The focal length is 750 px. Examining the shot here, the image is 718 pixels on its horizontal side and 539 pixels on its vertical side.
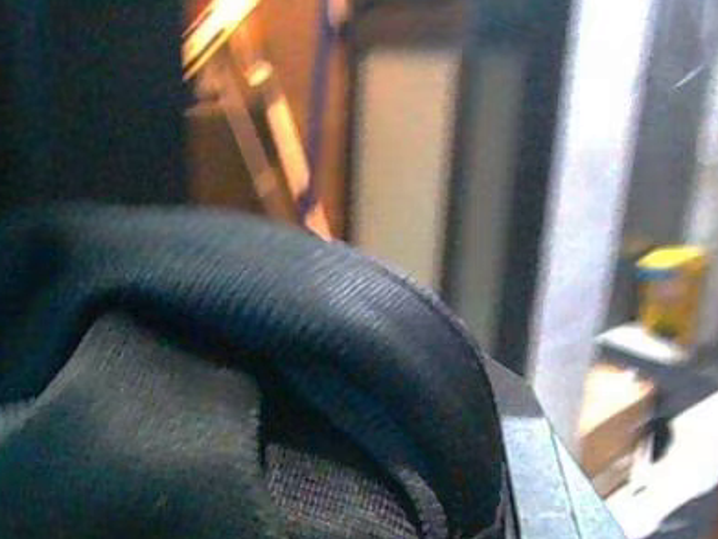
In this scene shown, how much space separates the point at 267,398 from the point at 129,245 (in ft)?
0.066

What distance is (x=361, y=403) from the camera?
2.60 inches

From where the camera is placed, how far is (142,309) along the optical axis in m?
0.068

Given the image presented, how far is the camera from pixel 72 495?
6.1 centimetres

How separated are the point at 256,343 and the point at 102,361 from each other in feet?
0.045

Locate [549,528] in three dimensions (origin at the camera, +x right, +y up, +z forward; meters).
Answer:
(0.018, -0.025, 0.072)

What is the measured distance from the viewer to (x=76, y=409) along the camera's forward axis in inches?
2.48

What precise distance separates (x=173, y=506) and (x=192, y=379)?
0.036ft

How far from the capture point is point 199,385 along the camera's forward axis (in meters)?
0.065

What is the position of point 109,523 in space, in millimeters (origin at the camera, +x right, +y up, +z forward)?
(-21, -21, 61)

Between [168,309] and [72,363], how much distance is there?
0.39 inches

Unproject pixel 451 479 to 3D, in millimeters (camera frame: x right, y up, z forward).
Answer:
(8, -19, 67)

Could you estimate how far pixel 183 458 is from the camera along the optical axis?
0.201ft

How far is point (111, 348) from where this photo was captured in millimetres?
66

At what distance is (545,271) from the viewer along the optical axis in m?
1.137

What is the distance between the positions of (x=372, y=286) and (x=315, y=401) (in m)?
0.012

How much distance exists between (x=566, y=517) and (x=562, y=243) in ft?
3.670

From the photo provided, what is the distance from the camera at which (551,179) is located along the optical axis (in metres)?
1.076
